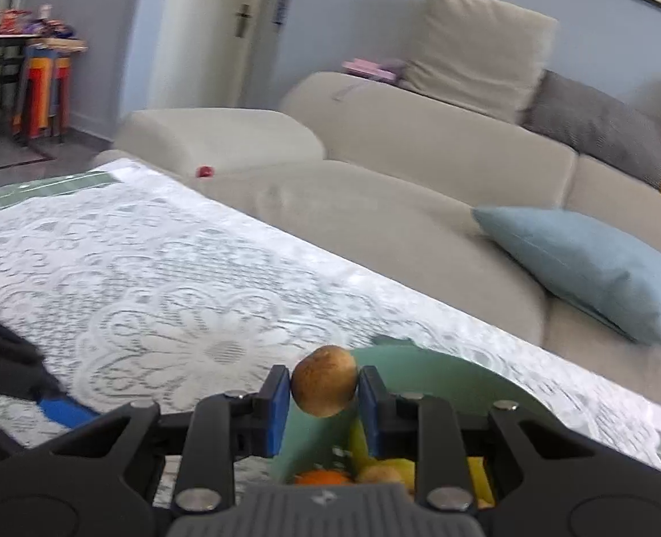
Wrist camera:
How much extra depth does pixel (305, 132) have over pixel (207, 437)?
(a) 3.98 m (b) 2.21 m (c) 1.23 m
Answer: (c) 1.23 m
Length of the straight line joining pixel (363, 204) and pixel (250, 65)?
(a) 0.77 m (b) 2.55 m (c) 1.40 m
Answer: (b) 2.55 m
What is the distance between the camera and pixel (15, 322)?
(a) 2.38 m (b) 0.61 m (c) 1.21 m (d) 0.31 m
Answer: (d) 0.31 m
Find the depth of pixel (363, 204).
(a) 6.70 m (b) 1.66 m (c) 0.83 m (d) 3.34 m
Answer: (c) 0.83 m
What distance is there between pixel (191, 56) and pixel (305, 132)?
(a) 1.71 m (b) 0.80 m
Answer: (a) 1.71 m
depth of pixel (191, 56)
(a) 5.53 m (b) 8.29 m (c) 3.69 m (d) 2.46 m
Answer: (d) 2.46 m
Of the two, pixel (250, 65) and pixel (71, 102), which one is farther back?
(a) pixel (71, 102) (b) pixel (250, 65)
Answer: (b) pixel (250, 65)
